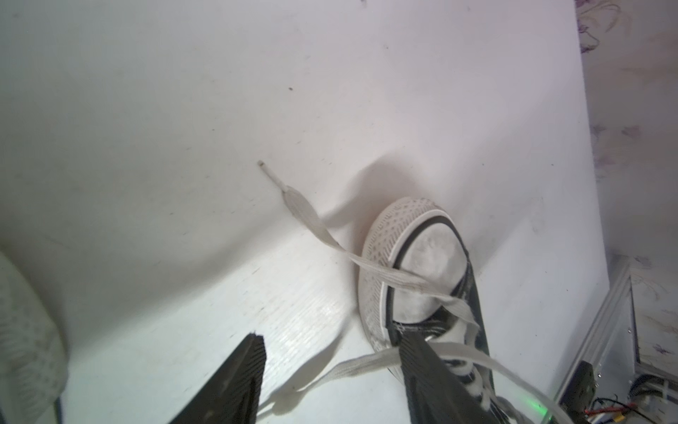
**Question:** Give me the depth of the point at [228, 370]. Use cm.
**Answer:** Around 7.2 cm

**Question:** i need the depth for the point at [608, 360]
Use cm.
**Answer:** Around 41.5 cm

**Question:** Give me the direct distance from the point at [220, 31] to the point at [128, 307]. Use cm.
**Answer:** Around 12.0 cm

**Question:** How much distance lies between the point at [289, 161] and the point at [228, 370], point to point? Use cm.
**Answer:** Around 8.9 cm

